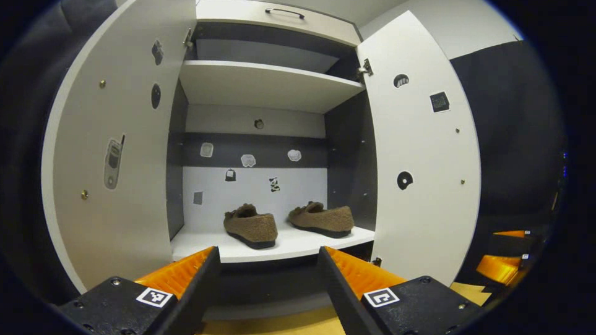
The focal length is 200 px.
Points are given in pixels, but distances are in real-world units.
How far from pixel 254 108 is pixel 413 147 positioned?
0.491 meters

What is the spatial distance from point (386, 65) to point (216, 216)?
26.67 inches

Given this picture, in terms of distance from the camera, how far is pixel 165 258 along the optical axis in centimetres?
23.2

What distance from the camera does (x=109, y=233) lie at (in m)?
0.099

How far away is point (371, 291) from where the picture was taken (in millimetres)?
80

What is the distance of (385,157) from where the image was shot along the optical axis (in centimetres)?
42.1

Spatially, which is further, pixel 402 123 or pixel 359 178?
pixel 359 178

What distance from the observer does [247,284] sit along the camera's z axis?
1.549 ft

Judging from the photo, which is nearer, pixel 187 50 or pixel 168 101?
pixel 168 101

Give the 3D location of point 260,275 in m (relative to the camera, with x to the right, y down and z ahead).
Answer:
(-0.105, 0.393, 0.537)

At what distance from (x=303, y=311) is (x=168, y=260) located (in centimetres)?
34.2

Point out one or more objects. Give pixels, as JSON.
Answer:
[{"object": "shoe cabinet", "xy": [258, 11]}]

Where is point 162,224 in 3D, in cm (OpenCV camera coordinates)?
(-21.2, 10.6, 24.9)

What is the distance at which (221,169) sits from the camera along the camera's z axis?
577mm

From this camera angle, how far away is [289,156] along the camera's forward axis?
653 mm

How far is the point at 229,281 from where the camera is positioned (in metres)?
0.476

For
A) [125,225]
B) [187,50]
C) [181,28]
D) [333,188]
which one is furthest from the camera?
[333,188]
